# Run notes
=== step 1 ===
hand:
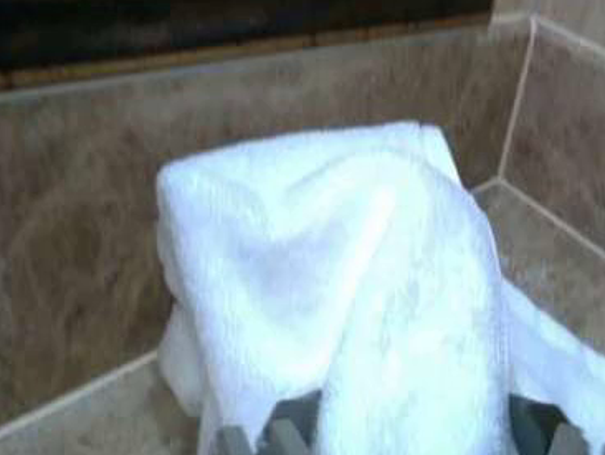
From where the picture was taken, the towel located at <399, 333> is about 0.201 m away.
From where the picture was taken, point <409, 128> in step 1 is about 0.286 m away.
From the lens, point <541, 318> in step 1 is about 0.341 m away.
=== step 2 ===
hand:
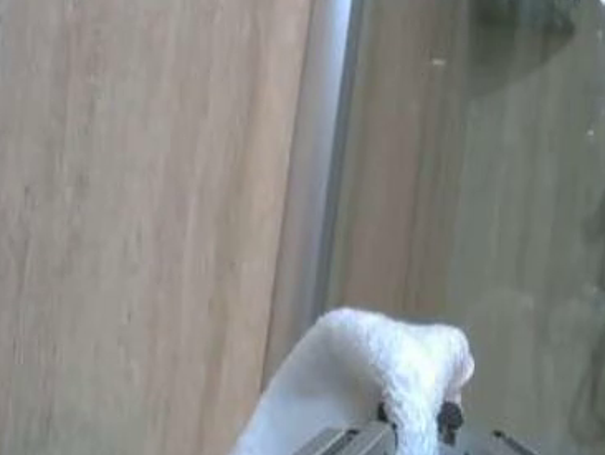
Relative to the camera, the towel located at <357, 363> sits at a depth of 0.188 m.
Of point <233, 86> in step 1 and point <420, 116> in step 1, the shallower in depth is point <233, 86> in step 1.
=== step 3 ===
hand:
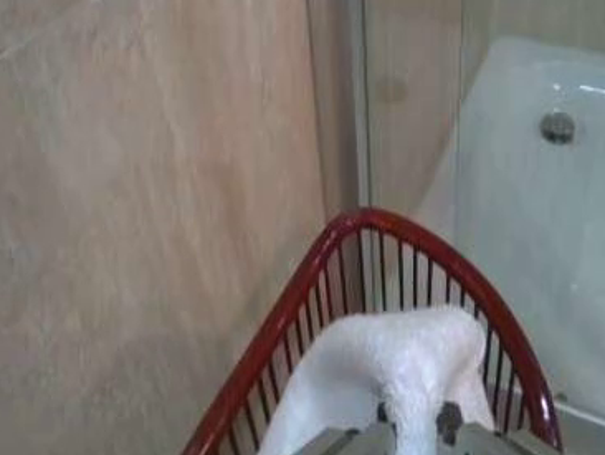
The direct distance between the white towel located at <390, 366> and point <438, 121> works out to 0.345 m.
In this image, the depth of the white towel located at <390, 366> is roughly 0.176 m.
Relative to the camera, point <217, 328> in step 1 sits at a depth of 0.211 m.
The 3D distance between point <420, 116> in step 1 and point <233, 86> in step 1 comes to 0.156 m.
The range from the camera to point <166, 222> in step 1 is 0.228 m.
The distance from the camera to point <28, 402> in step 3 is 0.312 m.
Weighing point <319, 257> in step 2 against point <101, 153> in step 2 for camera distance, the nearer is point <101, 153> in step 2.
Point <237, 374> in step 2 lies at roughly 0.480 m from the camera.
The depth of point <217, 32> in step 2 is 0.406 m.
